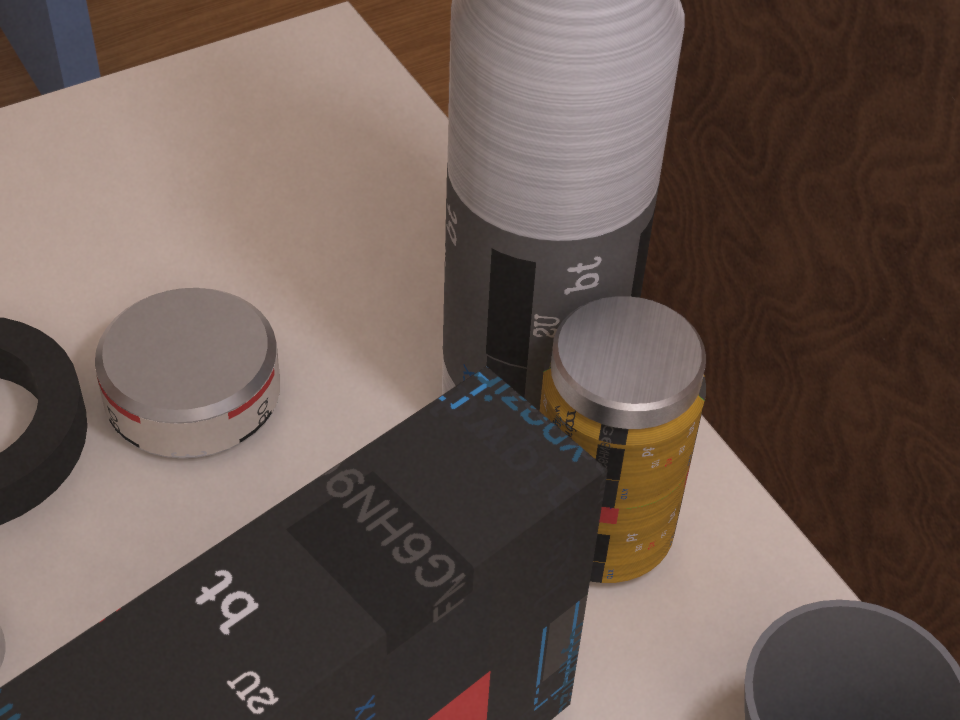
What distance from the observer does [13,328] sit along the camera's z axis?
0.742 m

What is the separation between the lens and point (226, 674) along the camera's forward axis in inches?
18.31

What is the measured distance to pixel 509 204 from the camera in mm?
599

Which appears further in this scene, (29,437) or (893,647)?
(29,437)

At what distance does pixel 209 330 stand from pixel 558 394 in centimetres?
19.9

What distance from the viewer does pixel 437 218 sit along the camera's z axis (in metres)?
0.837

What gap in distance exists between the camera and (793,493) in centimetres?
119.6

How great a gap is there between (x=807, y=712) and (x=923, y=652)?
0.066 m

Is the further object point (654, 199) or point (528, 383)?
point (528, 383)

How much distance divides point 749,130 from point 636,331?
0.490m

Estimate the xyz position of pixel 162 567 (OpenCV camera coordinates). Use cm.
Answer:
(-14.1, 9.2, 68.3)

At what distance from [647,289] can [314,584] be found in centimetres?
83.1

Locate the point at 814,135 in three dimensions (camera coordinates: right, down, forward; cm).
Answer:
(21.9, -14.7, 100.4)

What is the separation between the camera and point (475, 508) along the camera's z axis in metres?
0.509

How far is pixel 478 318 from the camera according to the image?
0.657 metres

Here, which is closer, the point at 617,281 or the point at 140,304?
the point at 617,281

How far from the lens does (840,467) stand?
44.19 inches

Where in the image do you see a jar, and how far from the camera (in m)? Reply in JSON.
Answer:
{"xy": [629, 420], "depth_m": 0.597}
